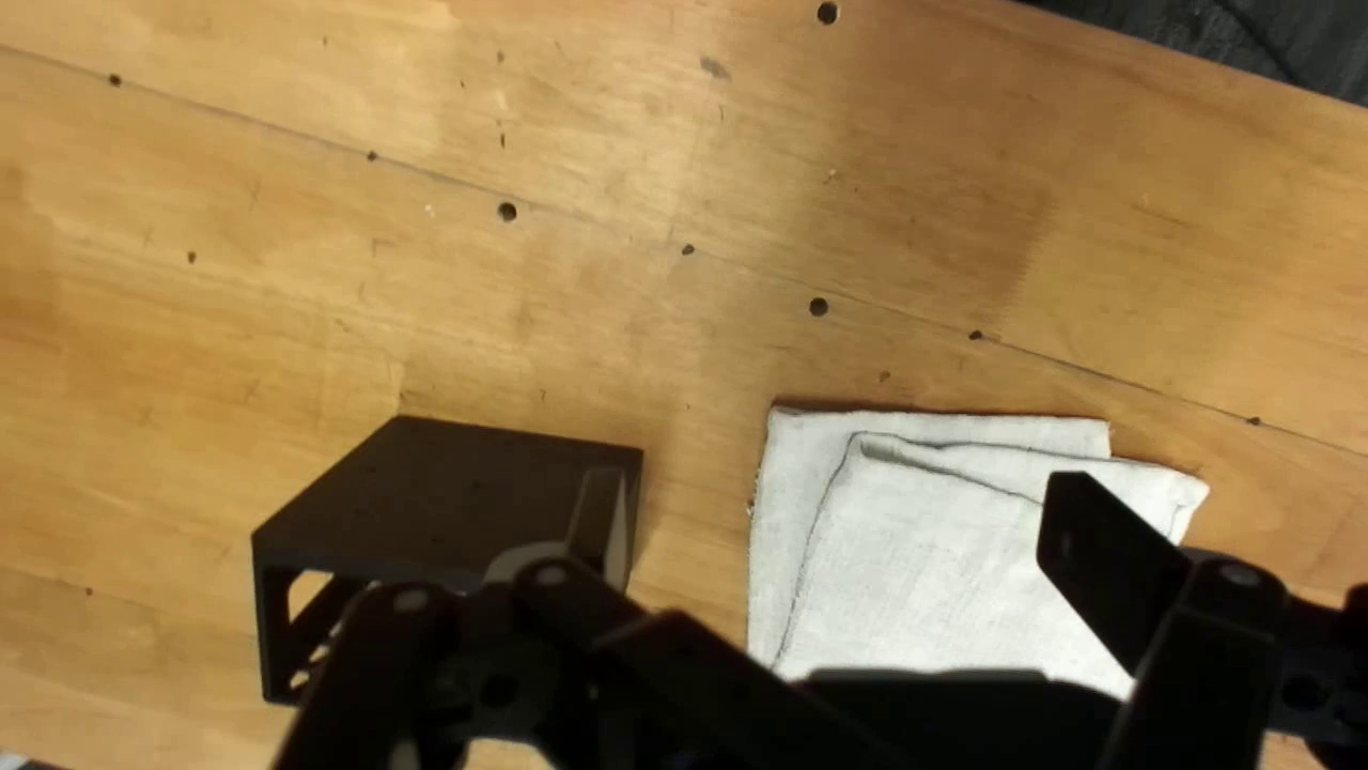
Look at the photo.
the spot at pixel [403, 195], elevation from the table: 0.0 centimeters
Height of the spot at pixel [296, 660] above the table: 11.8 centimeters
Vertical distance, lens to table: 38.3 centimeters
